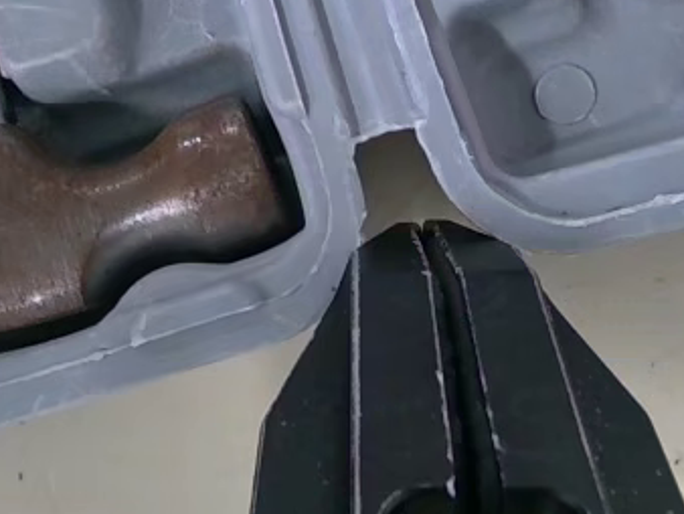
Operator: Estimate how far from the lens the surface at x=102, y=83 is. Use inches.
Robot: 4.0 inches
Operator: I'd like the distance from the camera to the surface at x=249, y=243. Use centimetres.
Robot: 9.8 centimetres
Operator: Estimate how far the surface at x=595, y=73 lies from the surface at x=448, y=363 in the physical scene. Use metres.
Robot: 0.059 metres
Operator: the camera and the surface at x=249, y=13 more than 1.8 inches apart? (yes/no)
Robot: yes
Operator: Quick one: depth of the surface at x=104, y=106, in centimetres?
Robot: 10.8 centimetres
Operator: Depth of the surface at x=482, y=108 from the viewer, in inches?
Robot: 4.2 inches
